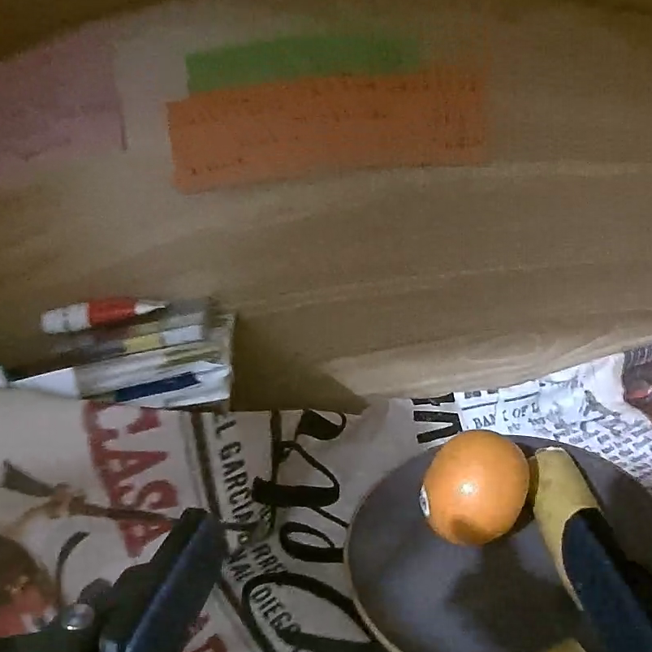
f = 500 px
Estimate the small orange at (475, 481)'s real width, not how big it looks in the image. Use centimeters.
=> 5.7 centimeters
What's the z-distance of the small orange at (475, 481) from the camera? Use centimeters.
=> 25.9 centimeters
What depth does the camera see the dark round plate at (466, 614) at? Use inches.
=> 9.6 inches
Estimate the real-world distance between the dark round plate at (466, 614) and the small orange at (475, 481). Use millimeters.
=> 72 millimeters
